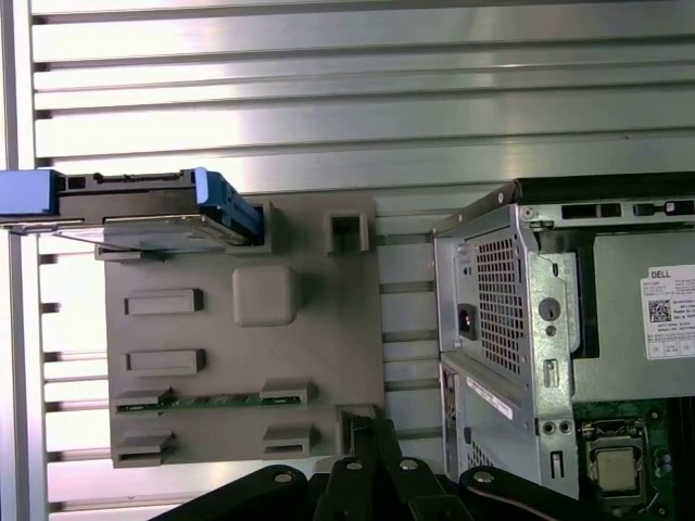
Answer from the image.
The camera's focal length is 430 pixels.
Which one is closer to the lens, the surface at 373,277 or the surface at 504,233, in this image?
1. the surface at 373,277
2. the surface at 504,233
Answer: 2. the surface at 504,233
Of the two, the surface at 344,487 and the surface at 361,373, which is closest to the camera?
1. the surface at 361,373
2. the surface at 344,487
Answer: 2. the surface at 344,487
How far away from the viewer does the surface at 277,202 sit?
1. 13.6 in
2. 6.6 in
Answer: 1. 13.6 in
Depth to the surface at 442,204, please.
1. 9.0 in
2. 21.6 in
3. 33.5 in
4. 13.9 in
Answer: 4. 13.9 in
